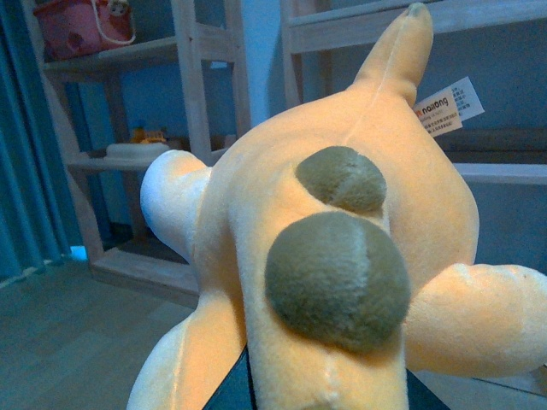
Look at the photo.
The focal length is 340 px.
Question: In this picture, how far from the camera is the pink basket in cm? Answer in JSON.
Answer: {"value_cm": 92.0}

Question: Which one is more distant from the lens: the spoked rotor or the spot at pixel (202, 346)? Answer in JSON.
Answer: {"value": null}

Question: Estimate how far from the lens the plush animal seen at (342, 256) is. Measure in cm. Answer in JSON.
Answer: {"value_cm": 5.8}

